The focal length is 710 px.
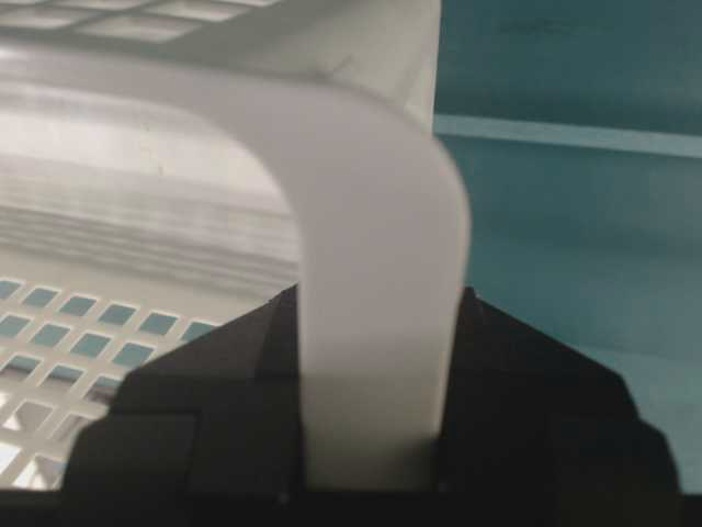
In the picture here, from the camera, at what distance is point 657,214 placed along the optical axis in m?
0.429

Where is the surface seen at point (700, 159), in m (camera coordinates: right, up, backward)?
(0.201, 0.065, -0.404)

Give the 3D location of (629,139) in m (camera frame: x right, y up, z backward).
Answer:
(0.163, 0.077, -0.412)

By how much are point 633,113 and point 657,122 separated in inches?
0.56

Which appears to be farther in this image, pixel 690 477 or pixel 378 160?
pixel 690 477

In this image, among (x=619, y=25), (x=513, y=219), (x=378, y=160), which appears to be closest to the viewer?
(x=378, y=160)

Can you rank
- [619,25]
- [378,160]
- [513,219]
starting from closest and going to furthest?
1. [378,160]
2. [619,25]
3. [513,219]

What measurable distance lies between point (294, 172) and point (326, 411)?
0.033 metres

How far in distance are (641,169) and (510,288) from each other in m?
0.116

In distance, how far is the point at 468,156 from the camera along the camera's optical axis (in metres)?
0.449

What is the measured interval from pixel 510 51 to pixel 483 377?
345 mm

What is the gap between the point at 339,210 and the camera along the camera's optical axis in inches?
3.08

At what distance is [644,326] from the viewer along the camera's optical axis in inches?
18.44

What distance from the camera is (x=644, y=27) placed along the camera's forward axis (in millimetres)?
379

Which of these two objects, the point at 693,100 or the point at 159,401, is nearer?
the point at 159,401

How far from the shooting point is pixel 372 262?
0.081 m

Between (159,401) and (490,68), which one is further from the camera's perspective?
(490,68)

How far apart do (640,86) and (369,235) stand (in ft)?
1.205

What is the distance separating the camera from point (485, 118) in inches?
17.01

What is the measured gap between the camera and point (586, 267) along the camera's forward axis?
1.514 ft

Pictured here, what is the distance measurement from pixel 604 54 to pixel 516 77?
0.162ft

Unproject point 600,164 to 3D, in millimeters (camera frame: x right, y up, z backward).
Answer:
(151, 65, -425)

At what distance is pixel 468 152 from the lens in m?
0.447
